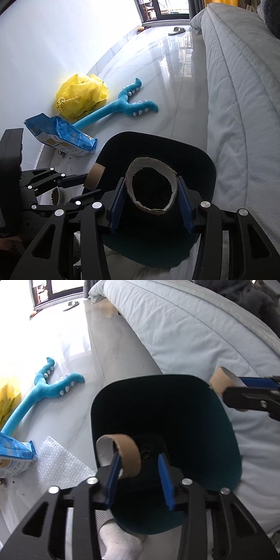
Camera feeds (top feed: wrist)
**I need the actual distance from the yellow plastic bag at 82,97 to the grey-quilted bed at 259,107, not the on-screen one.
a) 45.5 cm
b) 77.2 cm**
b

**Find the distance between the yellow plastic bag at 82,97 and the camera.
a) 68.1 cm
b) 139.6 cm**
a

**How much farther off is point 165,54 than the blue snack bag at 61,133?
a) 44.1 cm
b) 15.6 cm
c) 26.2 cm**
a

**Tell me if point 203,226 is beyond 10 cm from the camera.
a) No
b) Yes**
a

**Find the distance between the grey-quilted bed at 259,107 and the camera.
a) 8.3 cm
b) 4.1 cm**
a

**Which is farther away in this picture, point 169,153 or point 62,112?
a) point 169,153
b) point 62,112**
b

